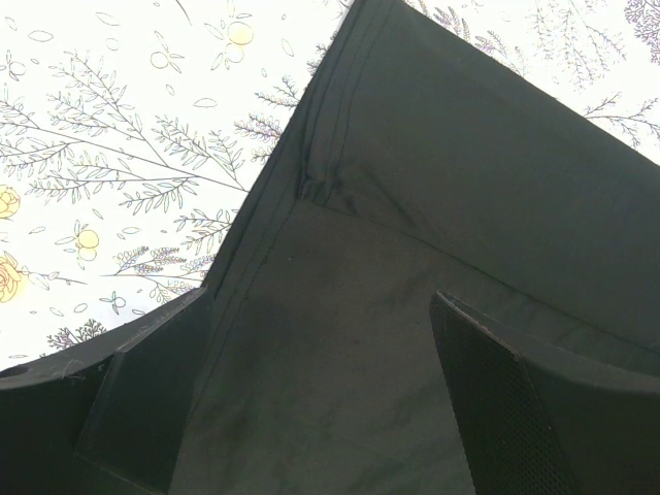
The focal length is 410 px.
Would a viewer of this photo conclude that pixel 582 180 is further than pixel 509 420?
Yes

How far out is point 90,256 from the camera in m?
0.209

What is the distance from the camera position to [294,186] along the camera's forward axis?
21.9cm

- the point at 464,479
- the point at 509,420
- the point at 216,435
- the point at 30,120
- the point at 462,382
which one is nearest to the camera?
the point at 509,420

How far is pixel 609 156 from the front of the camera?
0.242 meters

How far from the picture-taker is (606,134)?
0.239 meters

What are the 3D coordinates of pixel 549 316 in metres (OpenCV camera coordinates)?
(0.145, 0.041, 0.255)

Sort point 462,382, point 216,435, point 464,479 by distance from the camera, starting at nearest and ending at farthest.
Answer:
point 462,382
point 216,435
point 464,479

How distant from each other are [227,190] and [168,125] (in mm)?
43

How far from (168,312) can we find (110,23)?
0.522 ft

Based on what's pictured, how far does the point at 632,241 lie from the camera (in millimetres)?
254

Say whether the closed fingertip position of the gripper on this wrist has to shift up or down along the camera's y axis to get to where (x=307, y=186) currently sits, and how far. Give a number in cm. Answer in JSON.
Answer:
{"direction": "up", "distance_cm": 5.2}

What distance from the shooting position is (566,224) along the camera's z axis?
245 millimetres

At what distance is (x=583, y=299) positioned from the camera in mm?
255

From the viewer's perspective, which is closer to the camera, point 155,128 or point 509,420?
point 509,420

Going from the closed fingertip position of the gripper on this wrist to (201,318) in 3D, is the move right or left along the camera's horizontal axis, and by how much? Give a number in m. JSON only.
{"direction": "left", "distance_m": 0.041}

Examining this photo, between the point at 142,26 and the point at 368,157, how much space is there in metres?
0.129

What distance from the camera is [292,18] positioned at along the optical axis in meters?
0.205

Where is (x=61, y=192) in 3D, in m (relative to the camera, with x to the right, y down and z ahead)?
(-0.131, -0.030, 0.201)

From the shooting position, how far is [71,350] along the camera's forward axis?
0.090m

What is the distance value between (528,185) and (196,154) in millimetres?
189

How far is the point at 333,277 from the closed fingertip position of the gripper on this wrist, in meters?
0.081

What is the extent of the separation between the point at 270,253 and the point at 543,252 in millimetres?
166

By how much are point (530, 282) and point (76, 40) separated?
280mm

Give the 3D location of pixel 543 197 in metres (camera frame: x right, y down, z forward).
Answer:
(0.133, -0.032, 0.240)

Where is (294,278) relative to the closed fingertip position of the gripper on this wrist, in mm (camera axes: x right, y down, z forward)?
(-14, -3, 78)

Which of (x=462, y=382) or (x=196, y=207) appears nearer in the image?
(x=462, y=382)
